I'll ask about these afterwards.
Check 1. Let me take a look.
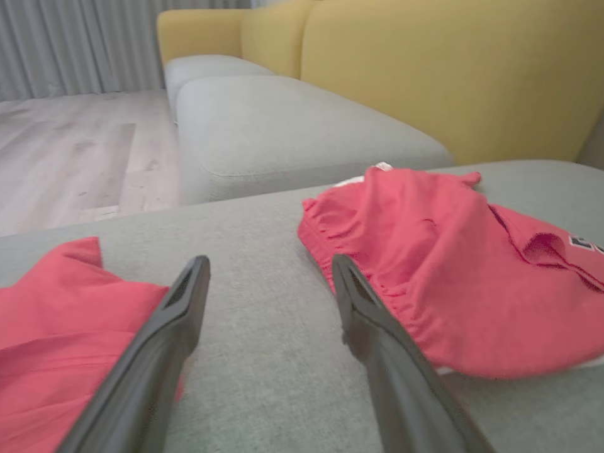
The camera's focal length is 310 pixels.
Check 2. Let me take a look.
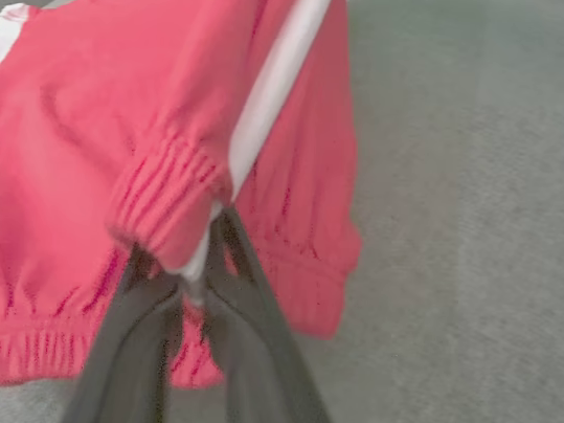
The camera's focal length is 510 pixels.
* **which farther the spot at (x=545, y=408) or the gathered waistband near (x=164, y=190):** the spot at (x=545, y=408)
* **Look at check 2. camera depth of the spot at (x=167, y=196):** 8.5 centimetres
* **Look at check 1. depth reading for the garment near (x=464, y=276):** 21.4 centimetres
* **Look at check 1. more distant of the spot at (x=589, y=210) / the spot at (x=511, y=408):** the spot at (x=589, y=210)
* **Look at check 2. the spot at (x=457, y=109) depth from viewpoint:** 28.6 centimetres
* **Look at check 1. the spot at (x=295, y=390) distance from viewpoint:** 16.4 centimetres
